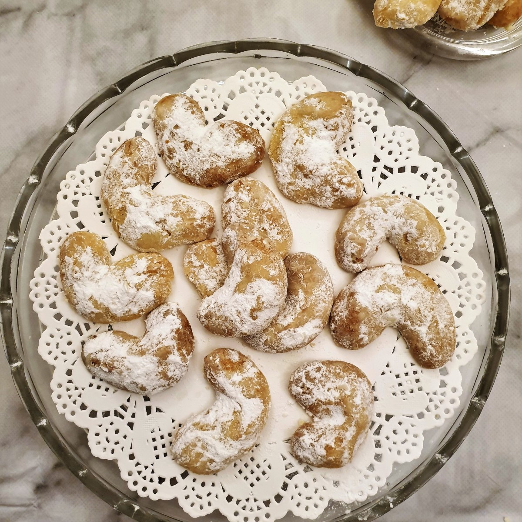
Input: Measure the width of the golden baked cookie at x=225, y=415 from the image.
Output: A grasp on the golden baked cookie at x=225, y=415 requires a jaw opening of about 31 mm.
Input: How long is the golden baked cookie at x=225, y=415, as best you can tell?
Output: The length of the golden baked cookie at x=225, y=415 is about 68 mm.
